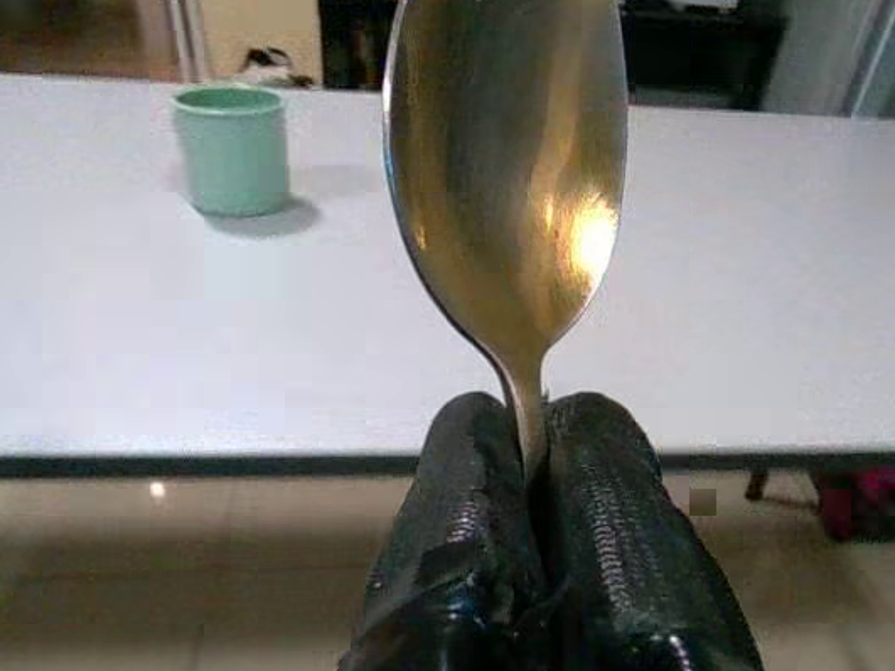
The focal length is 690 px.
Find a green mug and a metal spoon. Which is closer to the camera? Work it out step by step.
Green mug: at (231, 127), depth ≈ 47.2 cm
Metal spoon: at (504, 81), depth ≈ 10.2 cm
Depths: 10.2 < 47.2
Closer to the camera: metal spoon
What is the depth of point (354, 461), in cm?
29.0
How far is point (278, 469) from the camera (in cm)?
28.9
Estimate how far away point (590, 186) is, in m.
0.114
